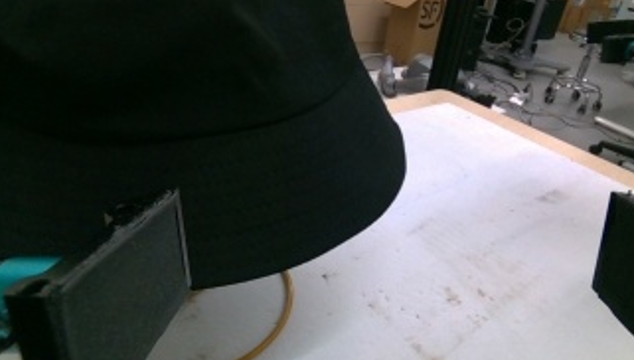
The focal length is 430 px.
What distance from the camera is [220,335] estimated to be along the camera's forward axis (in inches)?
12.93

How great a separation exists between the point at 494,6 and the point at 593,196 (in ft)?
11.633

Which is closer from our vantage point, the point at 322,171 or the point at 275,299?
the point at 322,171

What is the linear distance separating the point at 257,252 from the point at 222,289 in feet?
0.649

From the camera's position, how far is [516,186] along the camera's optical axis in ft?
1.840

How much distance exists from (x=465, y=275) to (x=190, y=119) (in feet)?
1.020

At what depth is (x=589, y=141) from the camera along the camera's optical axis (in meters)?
2.370

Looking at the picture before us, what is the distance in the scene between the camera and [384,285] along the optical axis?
0.386 metres

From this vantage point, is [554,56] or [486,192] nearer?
[486,192]

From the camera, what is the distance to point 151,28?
0.187m

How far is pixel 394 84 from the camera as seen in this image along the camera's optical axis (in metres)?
2.551

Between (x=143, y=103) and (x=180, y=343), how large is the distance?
0.646 ft

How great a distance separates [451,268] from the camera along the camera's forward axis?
0.413 meters

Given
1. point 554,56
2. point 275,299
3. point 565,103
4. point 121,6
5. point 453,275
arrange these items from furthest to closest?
point 554,56 > point 565,103 > point 453,275 > point 275,299 > point 121,6

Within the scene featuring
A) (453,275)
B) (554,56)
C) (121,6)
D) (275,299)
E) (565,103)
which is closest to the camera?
(121,6)

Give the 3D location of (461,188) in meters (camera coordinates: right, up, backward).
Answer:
(0.187, -0.012, -0.541)

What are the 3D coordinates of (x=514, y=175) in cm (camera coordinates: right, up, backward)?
(28.1, 0.7, -58.9)

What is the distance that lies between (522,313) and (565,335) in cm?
3.8

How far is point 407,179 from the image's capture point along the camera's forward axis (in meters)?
0.551

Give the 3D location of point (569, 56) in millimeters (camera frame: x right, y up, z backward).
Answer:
(2237, 1092, -3628)

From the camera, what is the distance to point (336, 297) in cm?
36.9

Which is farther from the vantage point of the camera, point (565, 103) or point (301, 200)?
point (565, 103)

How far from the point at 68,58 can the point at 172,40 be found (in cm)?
4.4
